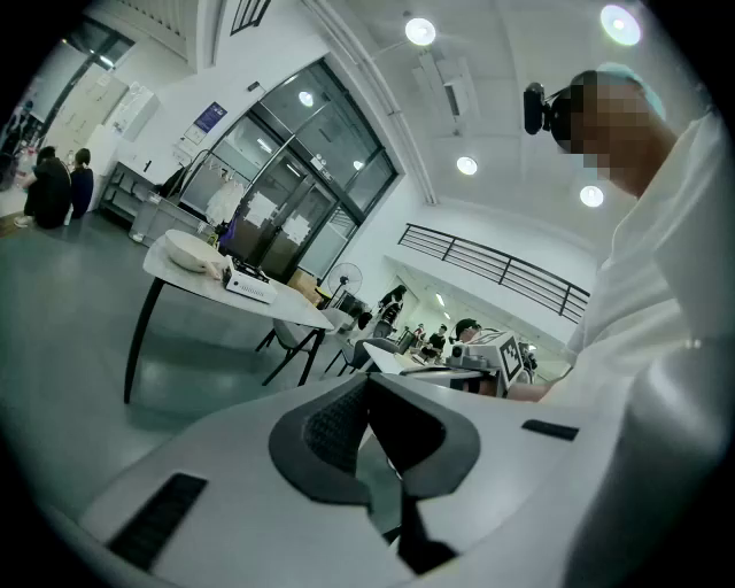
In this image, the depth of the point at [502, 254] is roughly 350 centimetres.
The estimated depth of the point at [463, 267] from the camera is 398 centimetres.
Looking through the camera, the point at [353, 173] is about 374 centimetres away.
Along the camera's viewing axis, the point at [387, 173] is 438 centimetres out.
